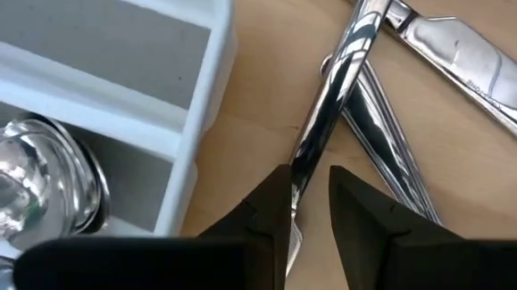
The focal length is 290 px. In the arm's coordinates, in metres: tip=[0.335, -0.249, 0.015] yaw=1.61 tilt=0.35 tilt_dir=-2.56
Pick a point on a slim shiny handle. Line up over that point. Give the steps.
Slim shiny handle: at (304, 161)
Spot straight below the gripper: (316, 173)
Error right in the image ≈ -0.005 m
Error up in the image ≈ 0.005 m
Image right, in the arm's axes = (cos(yaw), sin(yaw)) = (cos(1.61), sin(1.61)) = (-0.039, 0.999)
Image up, in the arm's axes = (-sin(yaw), cos(yaw)) = (-0.999, -0.039)
Move = error right × image right + error up × image up = -0.005 × (-0.039, 0.999) + 0.005 × (-0.999, -0.039) = (-0.005, -0.005) m
Goal = tip + move = (0.335, -0.249) + (-0.005, -0.005) = (0.330, -0.254) m
Distance to move = √((-0.005)² + (-0.005)²) = 0.007 m
Already lined up (within 0.02 m)? 0.007 < 0.02, so yes
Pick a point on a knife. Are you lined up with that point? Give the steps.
Knife: at (483, 62)
Spot straight below the gripper: (316, 173)
Error right in the image ≈ 0.064 m
Error up in the image ≈ 0.045 m
Image right, in the arm's axes = (cos(yaw), sin(yaw)) = (cos(1.61), sin(1.61)) = (-0.039, 0.999)
Image up, in the arm's axes = (-sin(yaw), cos(yaw)) = (-0.999, -0.039)
Move = error right × image right + error up × image up = 0.064 × (-0.039, 0.999) + 0.045 × (-0.999, -0.039) = (-0.047, 0.062) m
Goal = tip + move = (0.335, -0.249) + (-0.047, 0.062) = (0.288, -0.187) m
Distance to move = √((-0.047)² + 0.062²) = 0.078 m
Lined up (within 0.02 m)? 0.078 ≥ 0.02, so no
